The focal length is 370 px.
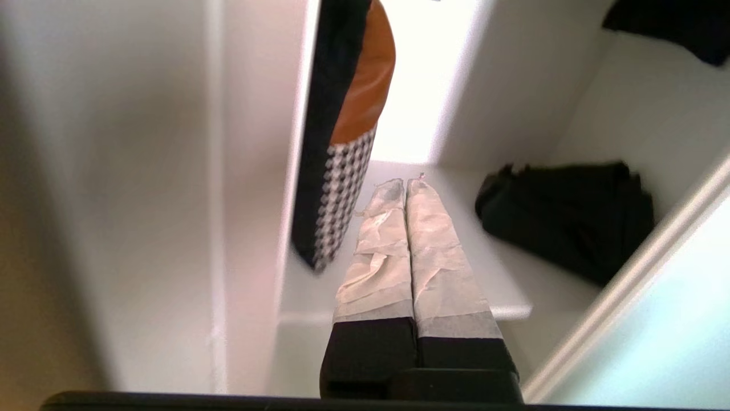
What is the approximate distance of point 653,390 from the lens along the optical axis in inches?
27.51

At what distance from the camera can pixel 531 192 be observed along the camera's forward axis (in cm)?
84.7
